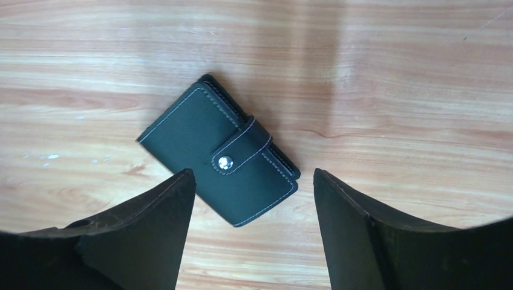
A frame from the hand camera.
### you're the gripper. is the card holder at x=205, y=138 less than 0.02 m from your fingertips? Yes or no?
No.

